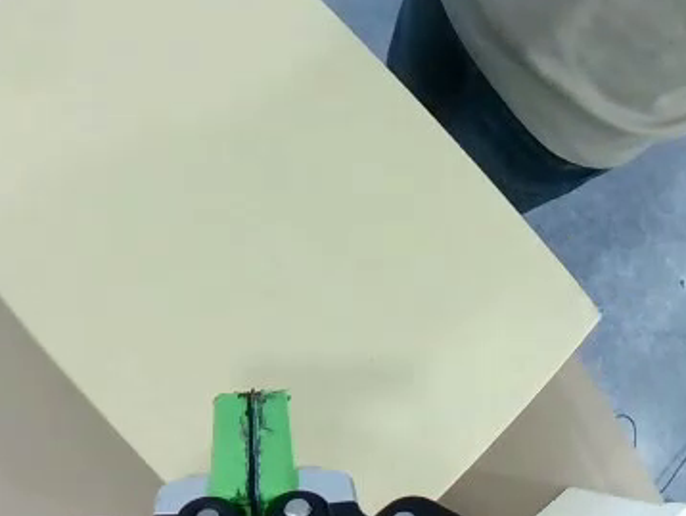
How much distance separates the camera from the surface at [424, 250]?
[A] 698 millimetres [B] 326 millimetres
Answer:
B
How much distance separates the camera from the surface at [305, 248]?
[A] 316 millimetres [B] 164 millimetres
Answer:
A
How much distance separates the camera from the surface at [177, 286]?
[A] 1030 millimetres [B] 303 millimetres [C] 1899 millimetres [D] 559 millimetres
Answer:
B
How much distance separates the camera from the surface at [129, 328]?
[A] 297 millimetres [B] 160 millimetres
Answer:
A
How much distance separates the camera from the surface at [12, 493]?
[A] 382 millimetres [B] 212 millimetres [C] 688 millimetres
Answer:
A
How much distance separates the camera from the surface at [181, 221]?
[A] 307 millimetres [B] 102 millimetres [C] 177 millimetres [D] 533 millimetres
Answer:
A
